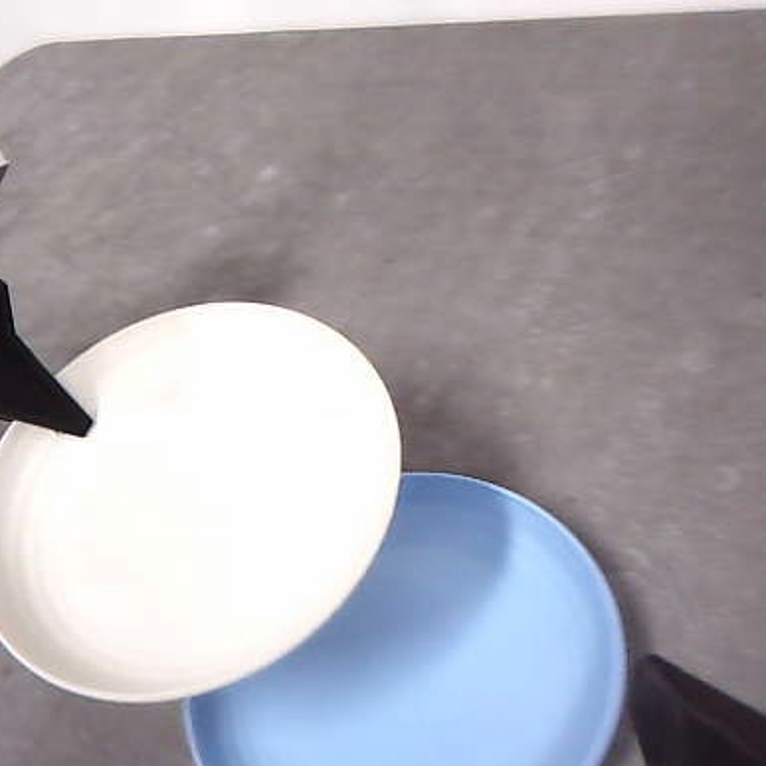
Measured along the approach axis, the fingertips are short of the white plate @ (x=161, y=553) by 254 mm.
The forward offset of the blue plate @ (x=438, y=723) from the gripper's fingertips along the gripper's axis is 227 mm.
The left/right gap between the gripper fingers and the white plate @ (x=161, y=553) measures 64 mm left.
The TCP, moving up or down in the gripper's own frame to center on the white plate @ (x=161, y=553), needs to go 106 mm down.
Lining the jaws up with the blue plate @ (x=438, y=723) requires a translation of 60 mm right and 177 mm down.
